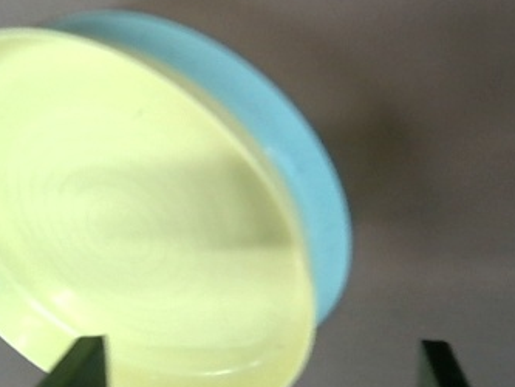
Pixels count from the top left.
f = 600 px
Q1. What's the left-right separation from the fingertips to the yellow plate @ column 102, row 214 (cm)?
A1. Best guess: 7.3 centimeters left.

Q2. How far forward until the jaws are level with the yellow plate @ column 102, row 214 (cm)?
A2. Close to 8.6 centimeters.

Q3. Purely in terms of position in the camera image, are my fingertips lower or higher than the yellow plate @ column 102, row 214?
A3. The fingertips are lower in the camera image.

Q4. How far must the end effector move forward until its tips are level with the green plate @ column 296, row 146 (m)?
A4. 0.047 meters forward.

